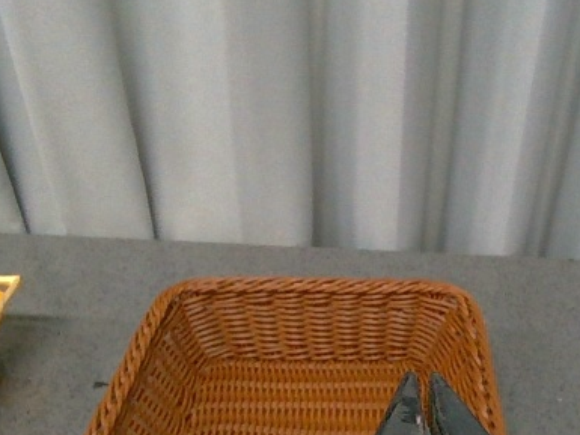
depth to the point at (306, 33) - 560 mm
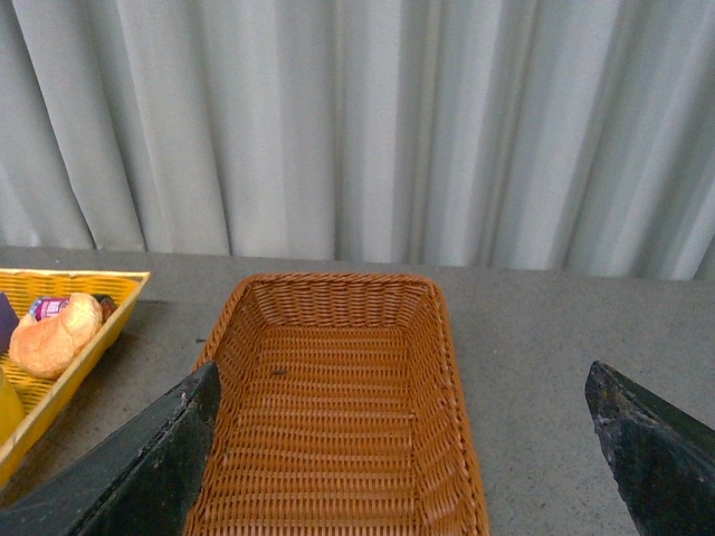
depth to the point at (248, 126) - 628 mm
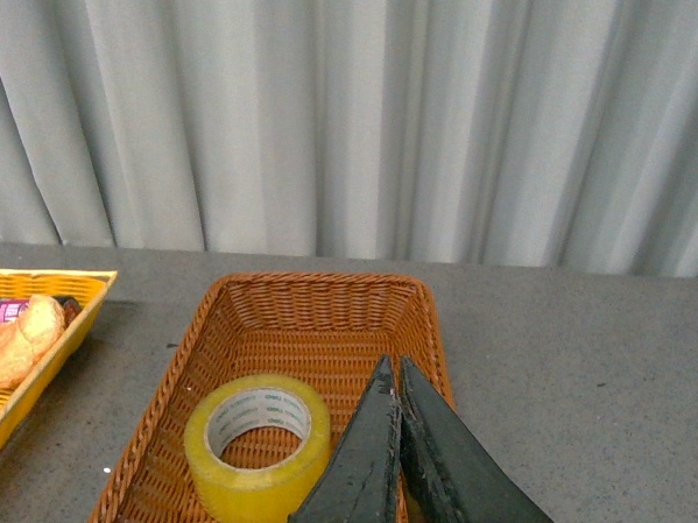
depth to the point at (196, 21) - 560 mm
